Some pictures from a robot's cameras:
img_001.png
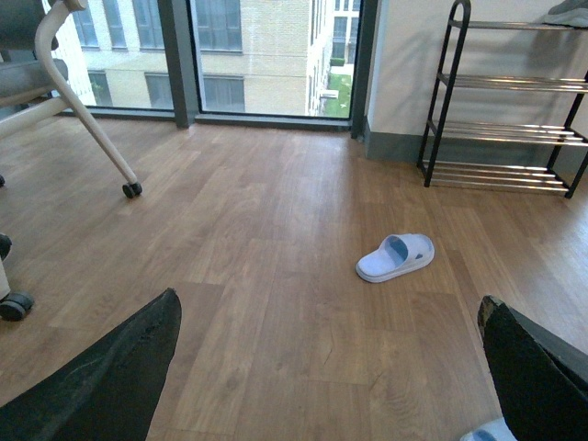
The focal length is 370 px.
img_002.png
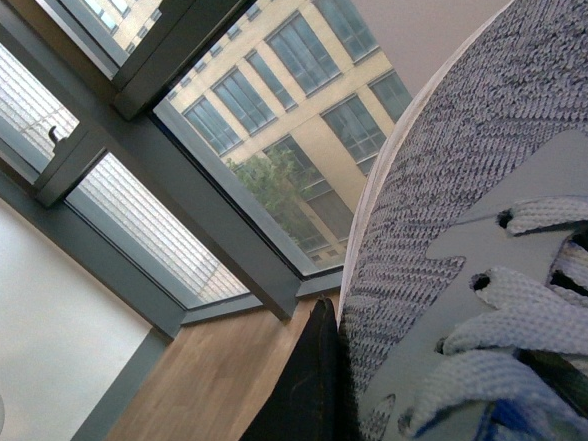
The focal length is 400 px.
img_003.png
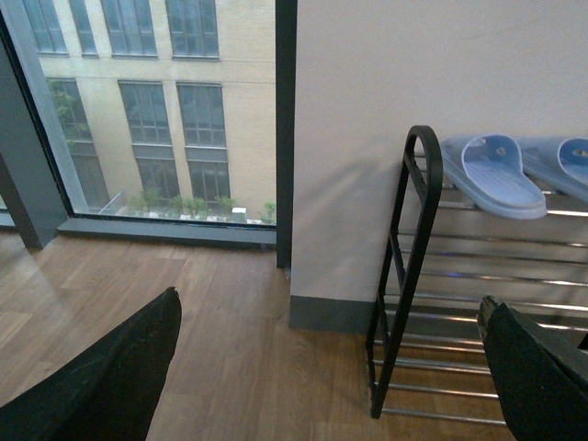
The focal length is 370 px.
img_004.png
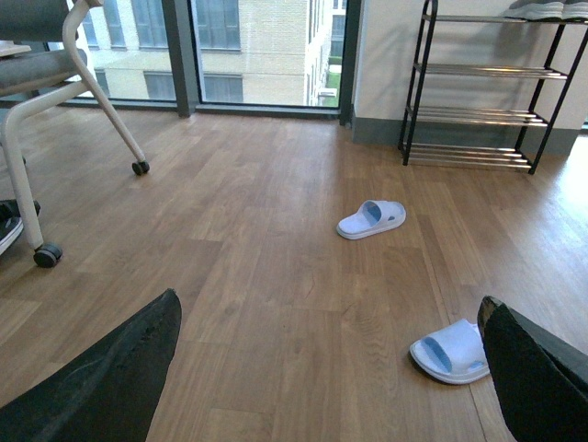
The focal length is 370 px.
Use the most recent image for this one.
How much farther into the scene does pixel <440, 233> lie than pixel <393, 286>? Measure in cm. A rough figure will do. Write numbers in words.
Eighteen centimetres
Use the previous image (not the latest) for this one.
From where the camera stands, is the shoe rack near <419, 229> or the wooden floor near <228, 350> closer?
The shoe rack
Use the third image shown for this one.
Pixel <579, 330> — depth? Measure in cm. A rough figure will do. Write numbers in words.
Sixty-nine centimetres
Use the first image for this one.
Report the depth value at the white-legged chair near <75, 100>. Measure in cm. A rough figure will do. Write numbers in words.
One hundred centimetres
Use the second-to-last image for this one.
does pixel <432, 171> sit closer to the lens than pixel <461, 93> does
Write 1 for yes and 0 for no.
1
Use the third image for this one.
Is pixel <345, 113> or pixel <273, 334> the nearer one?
Pixel <345, 113>
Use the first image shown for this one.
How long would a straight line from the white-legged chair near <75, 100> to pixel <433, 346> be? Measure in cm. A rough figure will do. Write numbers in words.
One hundred eight centimetres
